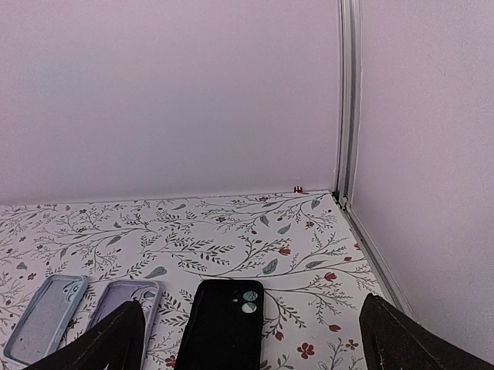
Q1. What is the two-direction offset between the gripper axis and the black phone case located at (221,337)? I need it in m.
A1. left: 0.026 metres and down: 0.145 metres

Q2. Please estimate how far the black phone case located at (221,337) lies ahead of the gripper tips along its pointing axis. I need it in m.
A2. 0.079 metres

